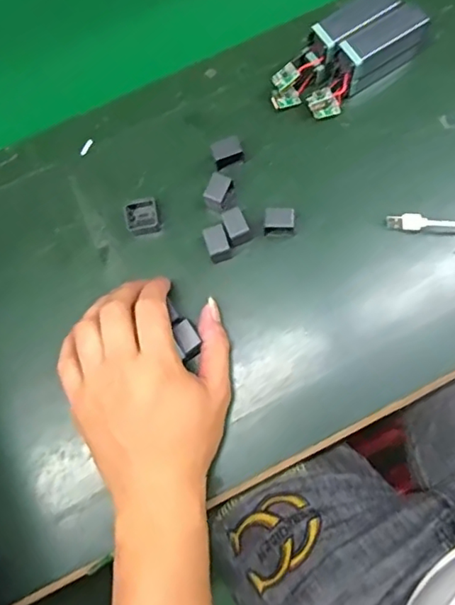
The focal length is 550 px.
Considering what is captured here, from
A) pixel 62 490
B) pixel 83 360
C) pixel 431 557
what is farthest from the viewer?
pixel 431 557

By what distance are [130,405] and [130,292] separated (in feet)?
0.26

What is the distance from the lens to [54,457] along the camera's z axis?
1.396 ft

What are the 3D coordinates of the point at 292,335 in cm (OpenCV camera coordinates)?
(5.0, 2.4, 43.5)

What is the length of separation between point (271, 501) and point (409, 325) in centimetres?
23.9

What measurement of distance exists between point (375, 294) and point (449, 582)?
9.29 inches

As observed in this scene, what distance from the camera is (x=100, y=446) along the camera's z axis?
0.38 m

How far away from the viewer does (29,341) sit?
44.2 centimetres

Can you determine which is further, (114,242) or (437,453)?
(437,453)

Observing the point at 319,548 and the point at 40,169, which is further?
the point at 319,548

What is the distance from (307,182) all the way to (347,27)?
136 millimetres

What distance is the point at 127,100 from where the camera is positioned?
47.6 centimetres

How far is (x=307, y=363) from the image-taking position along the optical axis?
0.43 meters

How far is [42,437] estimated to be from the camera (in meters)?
0.44

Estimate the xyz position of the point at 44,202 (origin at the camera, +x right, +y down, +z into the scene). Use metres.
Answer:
(-0.154, -0.086, 0.461)

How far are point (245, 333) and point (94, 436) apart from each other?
130 millimetres

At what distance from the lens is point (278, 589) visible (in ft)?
1.74

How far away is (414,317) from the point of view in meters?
0.44

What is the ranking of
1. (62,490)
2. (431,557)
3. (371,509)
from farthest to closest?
(371,509) → (431,557) → (62,490)

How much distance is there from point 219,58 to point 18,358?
30.6 centimetres

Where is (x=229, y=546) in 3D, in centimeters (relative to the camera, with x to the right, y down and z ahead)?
(0.3, 22.8, 56.6)

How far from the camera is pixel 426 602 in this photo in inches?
18.57

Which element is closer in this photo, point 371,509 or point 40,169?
point 40,169
